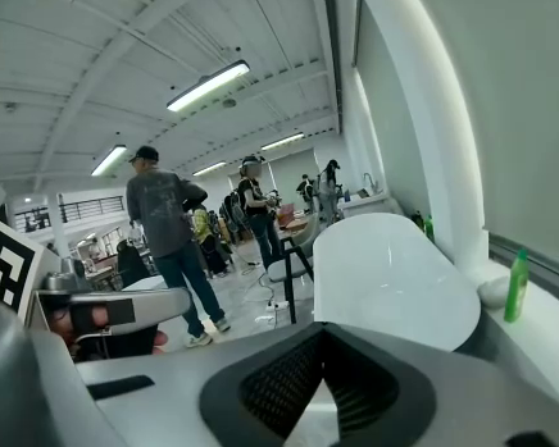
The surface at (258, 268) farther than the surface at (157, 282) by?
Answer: about 128 cm
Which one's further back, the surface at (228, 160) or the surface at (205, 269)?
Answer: the surface at (228, 160)
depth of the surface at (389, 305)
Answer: about 102 cm
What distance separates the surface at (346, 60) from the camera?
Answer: about 196 cm
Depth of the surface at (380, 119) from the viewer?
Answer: about 173 cm
